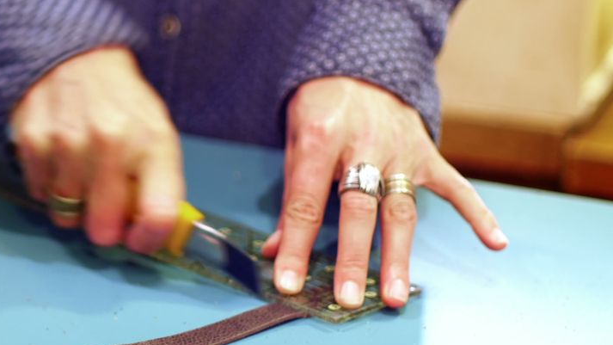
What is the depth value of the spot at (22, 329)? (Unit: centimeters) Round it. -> Around 79 centimeters.
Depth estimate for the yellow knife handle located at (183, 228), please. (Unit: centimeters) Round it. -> The depth is 87 centimeters.
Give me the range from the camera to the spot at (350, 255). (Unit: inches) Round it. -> 34 inches from the camera.
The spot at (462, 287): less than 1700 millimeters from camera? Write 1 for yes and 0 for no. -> 1
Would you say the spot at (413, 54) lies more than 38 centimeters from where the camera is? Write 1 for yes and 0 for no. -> 1
